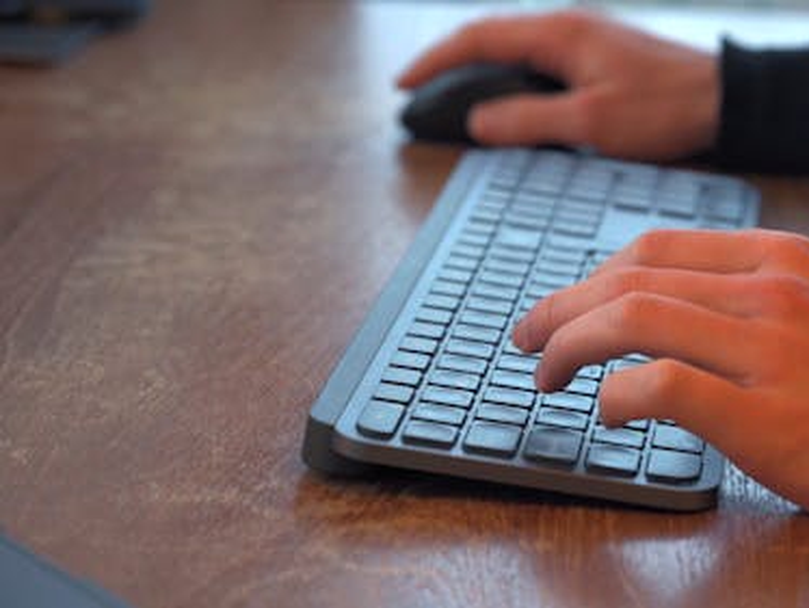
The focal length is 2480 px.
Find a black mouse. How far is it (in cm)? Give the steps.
Position in the image: (463, 94)
Edges: (403, 122), (548, 76)
Span in the image = √((548 - 403)² + (122 - 76)²) = 152 px
Physical span ≈ 7.7 cm
Depth = focal length × physical span / span in the image = 2480 × 7.7 / 152 = 125.6 cm
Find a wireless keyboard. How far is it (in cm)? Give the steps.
Position in the image: (472, 314)
Edges: (360, 470), (662, 172)
Span in the image = √((662 - 360)² + (470 - 172)²) = 424 px
Physical span ≈ 16.3 cm
Depth = focal length × physical span / span in the image = 2480 × 16.3 / 424 = 95.3 cm
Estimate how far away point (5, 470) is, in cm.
88.8
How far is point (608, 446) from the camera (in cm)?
89.4
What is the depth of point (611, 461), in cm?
88.3
